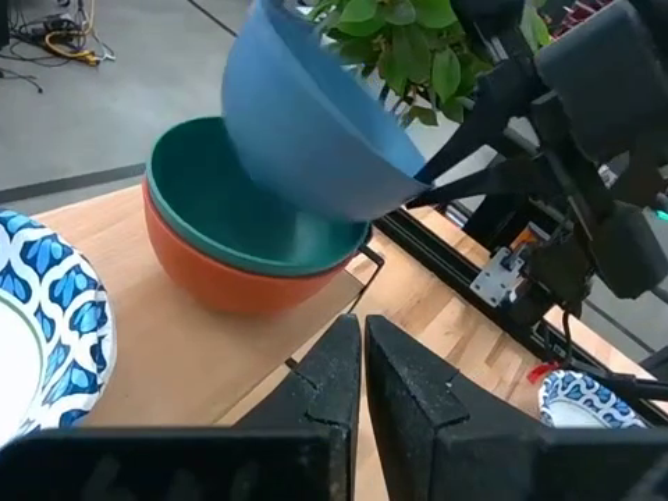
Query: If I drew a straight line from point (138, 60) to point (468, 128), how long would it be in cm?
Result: The vector from point (138, 60) to point (468, 128) has a length of 290.5 cm.
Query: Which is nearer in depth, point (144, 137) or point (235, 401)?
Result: Comparing point (144, 137) and point (235, 401), the smaller distance from the camera belongs to point (235, 401).
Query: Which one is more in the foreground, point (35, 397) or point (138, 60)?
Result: Measured from the camera, the closer of point (35, 397) and point (138, 60) is point (35, 397).
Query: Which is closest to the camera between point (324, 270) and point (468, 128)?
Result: Of point (324, 270) and point (468, 128), the camera is closer to point (468, 128).
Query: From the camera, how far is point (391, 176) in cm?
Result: Point (391, 176) appears at a camera distance of 22.8 cm.
